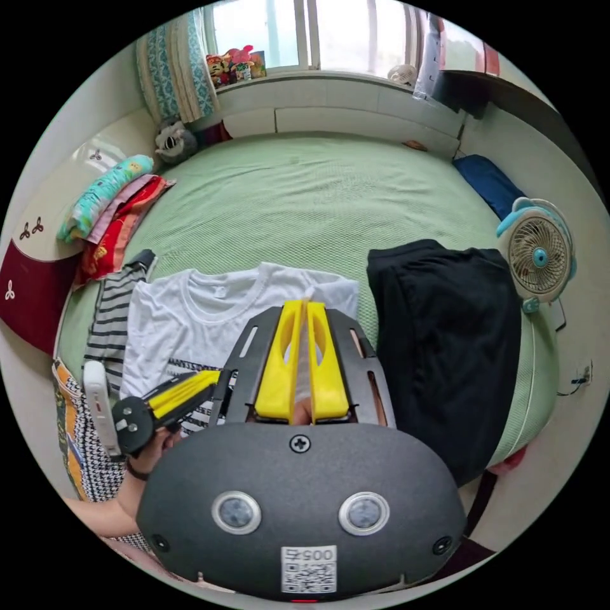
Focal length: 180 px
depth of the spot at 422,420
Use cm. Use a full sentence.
The distance from the camera to the spot at 422,420 is 13.2 cm.
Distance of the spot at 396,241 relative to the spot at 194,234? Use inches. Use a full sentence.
The spot at 396,241 lies at a distance from the spot at 194,234 of about 19.9 in.
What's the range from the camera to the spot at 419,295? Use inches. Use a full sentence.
The spot at 419,295 is at a depth of 6.5 in.
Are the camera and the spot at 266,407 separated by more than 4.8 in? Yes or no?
no
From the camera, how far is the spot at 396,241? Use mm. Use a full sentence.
Seen from the camera, the spot at 396,241 lies at a depth of 353 mm.
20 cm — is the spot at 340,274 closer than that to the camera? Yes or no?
no
